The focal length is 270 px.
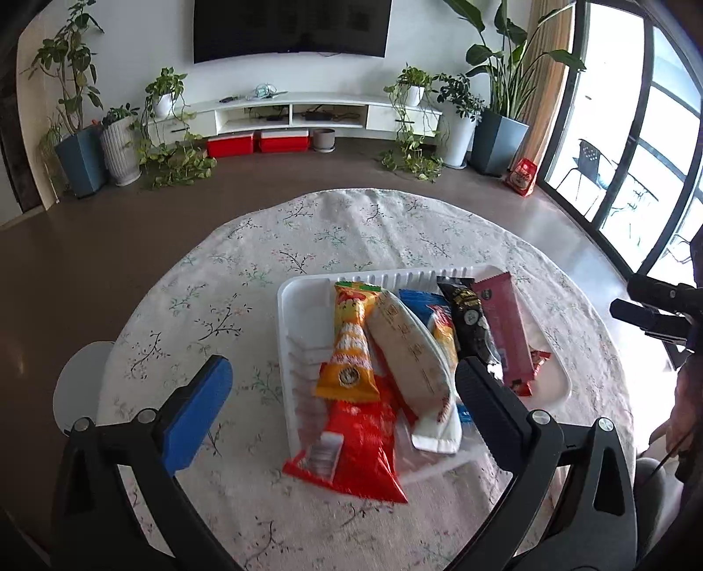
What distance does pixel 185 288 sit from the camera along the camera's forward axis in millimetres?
277

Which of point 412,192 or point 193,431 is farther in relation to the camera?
point 412,192

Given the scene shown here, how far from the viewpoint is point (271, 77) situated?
1456 millimetres

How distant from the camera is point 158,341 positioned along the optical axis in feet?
0.74

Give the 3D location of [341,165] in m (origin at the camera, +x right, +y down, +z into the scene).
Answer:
(-0.010, -0.741, 1.631)

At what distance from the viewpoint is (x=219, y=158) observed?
1.65 m

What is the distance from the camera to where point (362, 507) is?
15.0 centimetres

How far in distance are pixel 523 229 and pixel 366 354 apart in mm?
1691

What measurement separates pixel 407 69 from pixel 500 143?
89.7 centimetres

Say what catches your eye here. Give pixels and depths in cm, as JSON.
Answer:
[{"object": "floral cloth", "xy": [264, 246], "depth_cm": 33.8}, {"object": "white tray", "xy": [288, 308], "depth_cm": 24.3}]

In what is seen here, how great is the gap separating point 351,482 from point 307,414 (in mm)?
75

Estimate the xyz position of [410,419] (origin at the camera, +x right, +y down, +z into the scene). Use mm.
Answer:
(50, 102, 178)

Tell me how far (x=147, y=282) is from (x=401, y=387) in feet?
3.55

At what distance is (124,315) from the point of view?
0.78 meters

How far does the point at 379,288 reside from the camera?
9.97 inches

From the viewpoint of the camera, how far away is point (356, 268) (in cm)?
32.2

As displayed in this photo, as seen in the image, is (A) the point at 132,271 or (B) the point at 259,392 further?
(A) the point at 132,271

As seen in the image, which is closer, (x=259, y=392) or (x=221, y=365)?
(x=221, y=365)
